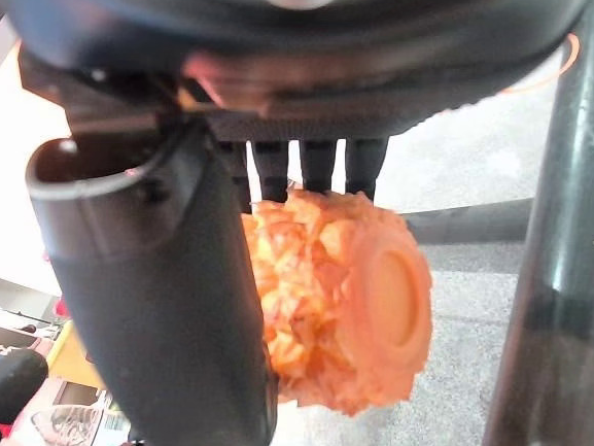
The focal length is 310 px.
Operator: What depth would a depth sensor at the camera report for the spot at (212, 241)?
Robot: 2.1 inches
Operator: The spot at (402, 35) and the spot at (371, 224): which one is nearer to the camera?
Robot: the spot at (402, 35)
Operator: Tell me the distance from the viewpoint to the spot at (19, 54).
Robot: 1.7 inches
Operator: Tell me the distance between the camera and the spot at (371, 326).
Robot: 3.8 inches
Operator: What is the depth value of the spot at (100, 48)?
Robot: 1.7 inches
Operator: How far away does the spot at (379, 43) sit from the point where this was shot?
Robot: 1.8 inches
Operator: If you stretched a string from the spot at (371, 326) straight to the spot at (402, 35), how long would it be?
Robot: 3.1 inches
